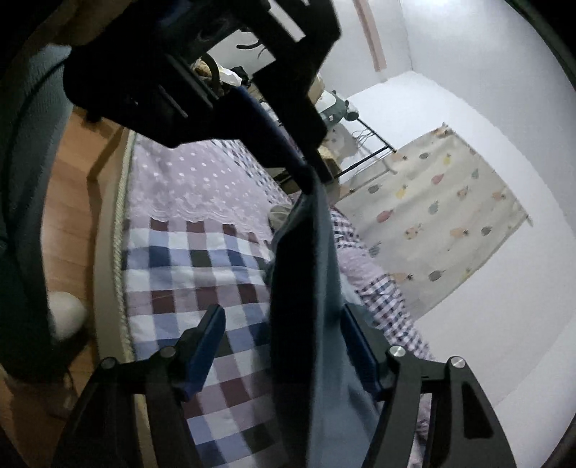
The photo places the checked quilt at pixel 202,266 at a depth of 23 cm.
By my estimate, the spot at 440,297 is 123 cm from the camera.
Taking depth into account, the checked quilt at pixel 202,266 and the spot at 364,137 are 198 cm apart.
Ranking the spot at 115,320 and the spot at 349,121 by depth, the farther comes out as the spot at 349,121.
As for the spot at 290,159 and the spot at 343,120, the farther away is the spot at 343,120.
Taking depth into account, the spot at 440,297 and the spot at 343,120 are 169 cm apart.
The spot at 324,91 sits 155 cm from the camera.
